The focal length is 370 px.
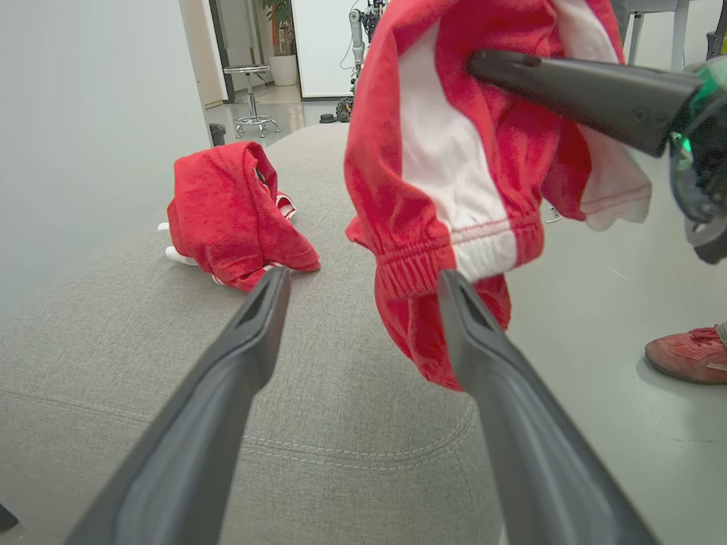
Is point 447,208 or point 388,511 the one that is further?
point 388,511

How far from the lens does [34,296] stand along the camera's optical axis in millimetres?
401

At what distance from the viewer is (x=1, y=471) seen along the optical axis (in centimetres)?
32.7

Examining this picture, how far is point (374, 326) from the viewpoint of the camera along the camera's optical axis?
33.5 centimetres

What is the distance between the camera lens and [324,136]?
892mm

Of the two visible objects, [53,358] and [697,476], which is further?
[697,476]

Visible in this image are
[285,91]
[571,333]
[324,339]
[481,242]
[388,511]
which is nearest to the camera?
[481,242]

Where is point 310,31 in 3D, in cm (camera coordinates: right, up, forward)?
(-46.3, 214.2, 319.2)

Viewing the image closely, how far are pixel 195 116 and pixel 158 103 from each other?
0.166 meters

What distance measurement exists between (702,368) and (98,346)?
0.935m

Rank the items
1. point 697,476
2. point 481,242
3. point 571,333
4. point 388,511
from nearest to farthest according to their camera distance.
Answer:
1. point 481,242
2. point 388,511
3. point 697,476
4. point 571,333

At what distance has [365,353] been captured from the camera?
1.020 feet

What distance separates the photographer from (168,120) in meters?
1.041

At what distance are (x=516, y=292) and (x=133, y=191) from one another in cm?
101.8

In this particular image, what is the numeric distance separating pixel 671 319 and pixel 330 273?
0.869m

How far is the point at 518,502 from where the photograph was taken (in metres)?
0.063

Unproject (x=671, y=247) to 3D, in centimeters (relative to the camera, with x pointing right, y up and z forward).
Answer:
(91.8, 7.6, 110.6)

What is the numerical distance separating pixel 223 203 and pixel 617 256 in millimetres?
1135

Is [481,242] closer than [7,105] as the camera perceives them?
Yes

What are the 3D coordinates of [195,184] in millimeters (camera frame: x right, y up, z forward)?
(-154, 81, 334)

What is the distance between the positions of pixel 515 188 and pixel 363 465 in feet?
0.703

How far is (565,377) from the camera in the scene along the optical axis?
728mm

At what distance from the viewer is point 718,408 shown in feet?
2.127
